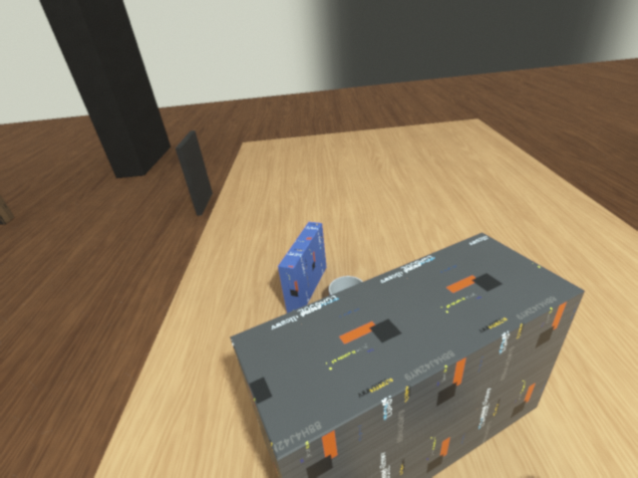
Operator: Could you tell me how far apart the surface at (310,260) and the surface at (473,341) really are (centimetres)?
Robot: 25.0cm
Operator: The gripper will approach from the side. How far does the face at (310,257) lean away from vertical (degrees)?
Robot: 0 degrees
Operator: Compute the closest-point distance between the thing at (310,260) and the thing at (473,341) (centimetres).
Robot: 12.1cm
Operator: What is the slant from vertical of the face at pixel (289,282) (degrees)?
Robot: 0 degrees
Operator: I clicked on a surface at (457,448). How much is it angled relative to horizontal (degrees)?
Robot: 90 degrees
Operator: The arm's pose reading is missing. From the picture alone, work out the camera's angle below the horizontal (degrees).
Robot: 33 degrees
